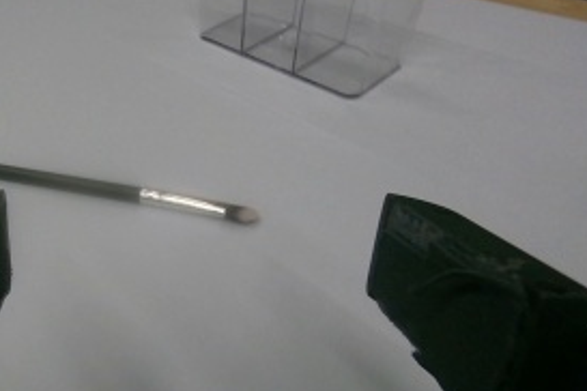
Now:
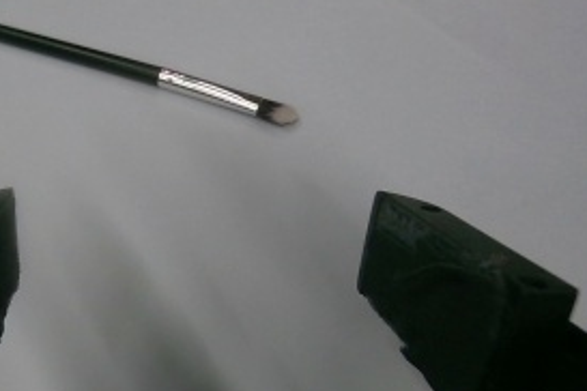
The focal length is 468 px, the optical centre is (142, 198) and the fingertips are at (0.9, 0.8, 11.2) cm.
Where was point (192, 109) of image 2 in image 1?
[169, 219]
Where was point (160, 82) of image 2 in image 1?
[141, 200]
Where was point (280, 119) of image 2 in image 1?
[245, 218]
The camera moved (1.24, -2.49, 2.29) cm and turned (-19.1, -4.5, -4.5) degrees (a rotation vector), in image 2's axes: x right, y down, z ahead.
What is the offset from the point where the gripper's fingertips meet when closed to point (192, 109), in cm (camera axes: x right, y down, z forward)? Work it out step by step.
Match in image 1: (169, 219)
Lens distortion: small
Without the rotation = (169, 219) rotated by (19.1, 4.5, 4.5) degrees = (213, 62)
Shift in y = 62 - 109 = -47 px
Pixels from centre = 62 - 198 = -136 px
Depth = (focal length * move down - pixels from centre * move ahead) / shift = (468 * (-2.49) - (-136) * 2.29) / (-47) = (-1165.32 - (-311.44)) / (-47) = -853.88 / (-47) = 18.2 cm
Right of the camera = (x - centre x) * depth / focal length = (192 - 142) * 18.2 / 468 = 1.9 cm
Down from the camera = (y - centre y) * depth / focal length = (109 - 198) * 18.2 / 468 = -3.5 cm
From the fingertips = (right, down, depth) - fingertips = (1.9, -3.5, 18.2) - (0.9, 0.8, 11.2) = (1.0, -4.3, 7.0) cm
Between the fingers? no
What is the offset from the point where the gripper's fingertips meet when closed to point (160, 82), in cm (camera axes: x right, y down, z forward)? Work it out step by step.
Match in image 1: (141, 200)
Lens distortion: small
Without the rotation = (141, 200) rotated by (19.1, 4.5, 4.5) degrees = (185, 39)
Shift in y = 39 - 82 = -43 px
Pixels from centre = 39 - 198 = -159 px
Depth = (focal length * move down - pixels from centre * move ahead) / shift = (468 * (-2.49) - (-159) * 2.29) / (-43) = (-1165.32 - (-364.11)) / (-43) = -801.21 / (-43) = 18.6 cm
Right of the camera = (x - centre x) * depth / focal length = (160 - 142) * 18.6 / 468 = 0.7 cm
Down from the camera = (y - centre y) * depth / focal length = (82 - 198) * 18.6 / 468 = -4.6 cm
From the fingertips = (right, down, depth) - fingertips = (0.7, -4.6, 18.6) - (0.9, 0.8, 11.2) = (-0.2, -5.4, 7.4) cm
Between the fingers? no
